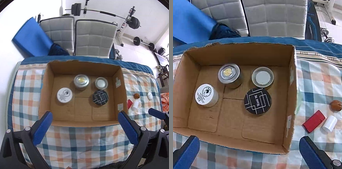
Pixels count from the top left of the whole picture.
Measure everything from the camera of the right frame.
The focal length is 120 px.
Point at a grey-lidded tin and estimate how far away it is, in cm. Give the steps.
Location: (262, 77)
Edges: (251, 77), (273, 77)
Apparent size = 273 - 251 = 22 px
Real size ~ 6.4 cm
Depth = focal length * real size / apparent size = 120 * 6.4 / 22 = 34.9 cm
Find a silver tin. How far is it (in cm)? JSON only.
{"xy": [229, 73], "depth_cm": 33.3}
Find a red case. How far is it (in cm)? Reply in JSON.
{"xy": [313, 121], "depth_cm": 30.9}
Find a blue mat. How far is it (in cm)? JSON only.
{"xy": [181, 21], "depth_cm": 54.0}
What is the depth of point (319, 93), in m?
0.325
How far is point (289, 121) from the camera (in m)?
0.264
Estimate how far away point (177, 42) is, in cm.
63.0
